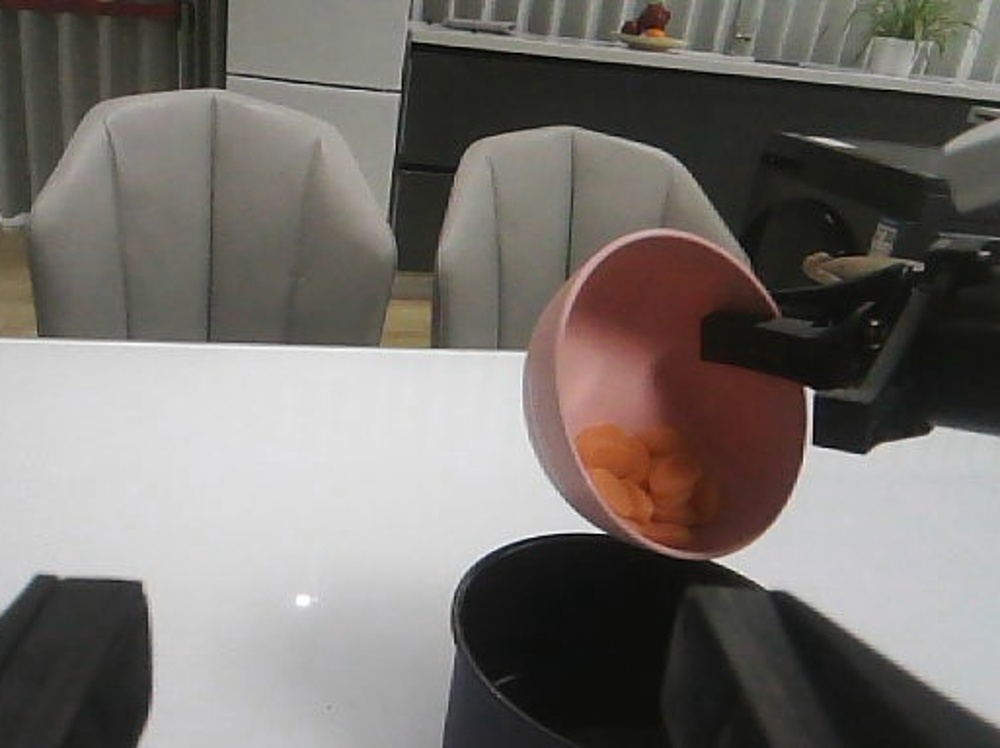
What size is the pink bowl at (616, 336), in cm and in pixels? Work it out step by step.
True span ≈ 12.5 cm
Edge pixels: (611, 243), (713, 556)
Span in pixels = √((713 - 611)² + (556 - 243)²) = 329 px
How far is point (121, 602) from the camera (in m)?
0.091
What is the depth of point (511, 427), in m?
0.805
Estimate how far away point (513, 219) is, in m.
1.321
